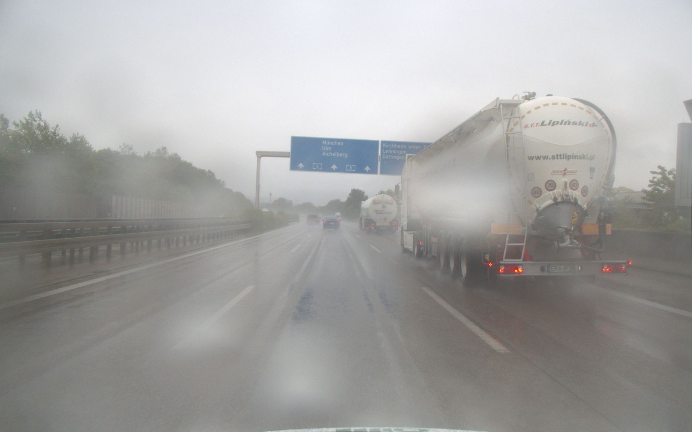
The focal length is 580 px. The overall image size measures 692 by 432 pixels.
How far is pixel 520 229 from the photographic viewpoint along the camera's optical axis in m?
10.1

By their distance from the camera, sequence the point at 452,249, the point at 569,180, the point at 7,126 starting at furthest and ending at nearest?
1. the point at 7,126
2. the point at 452,249
3. the point at 569,180

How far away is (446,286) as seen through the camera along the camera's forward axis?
9.97 m

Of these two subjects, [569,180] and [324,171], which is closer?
[569,180]

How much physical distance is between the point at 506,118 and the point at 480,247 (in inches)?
86.1

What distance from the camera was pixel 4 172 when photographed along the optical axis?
5174 cm

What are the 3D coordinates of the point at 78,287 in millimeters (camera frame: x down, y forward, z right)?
(1490, 12199, -5726)

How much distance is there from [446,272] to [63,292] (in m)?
7.35

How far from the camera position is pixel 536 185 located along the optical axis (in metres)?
9.79

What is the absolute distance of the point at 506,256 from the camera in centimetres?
1021

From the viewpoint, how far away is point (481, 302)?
9.82 meters

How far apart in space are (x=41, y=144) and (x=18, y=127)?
129 inches

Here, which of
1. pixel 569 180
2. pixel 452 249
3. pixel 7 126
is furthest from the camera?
pixel 7 126

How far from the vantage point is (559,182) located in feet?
31.8

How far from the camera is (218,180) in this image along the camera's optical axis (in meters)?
64.4

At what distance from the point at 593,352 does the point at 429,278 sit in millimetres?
3740

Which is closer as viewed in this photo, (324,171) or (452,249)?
(452,249)

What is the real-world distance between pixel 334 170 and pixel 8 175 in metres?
31.9

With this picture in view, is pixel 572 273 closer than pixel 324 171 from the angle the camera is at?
Yes

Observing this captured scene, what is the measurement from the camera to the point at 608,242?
9.98m

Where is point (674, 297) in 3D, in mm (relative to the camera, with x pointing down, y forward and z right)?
(1360, 9729, 5389)

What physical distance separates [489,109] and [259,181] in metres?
56.8

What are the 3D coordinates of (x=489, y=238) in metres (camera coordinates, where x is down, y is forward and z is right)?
(0.43, 10.08, 2.38)
